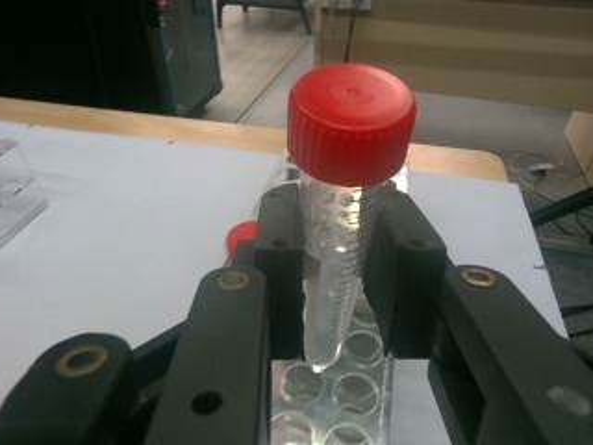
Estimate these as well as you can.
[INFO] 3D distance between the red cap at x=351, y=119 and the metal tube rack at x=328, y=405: 5.8 inches
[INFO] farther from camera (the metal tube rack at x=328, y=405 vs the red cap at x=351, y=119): The metal tube rack
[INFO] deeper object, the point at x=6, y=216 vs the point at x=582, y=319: The point at x=582, y=319
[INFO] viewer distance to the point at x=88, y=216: 15.2 inches
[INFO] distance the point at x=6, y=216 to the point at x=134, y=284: 6.2 inches
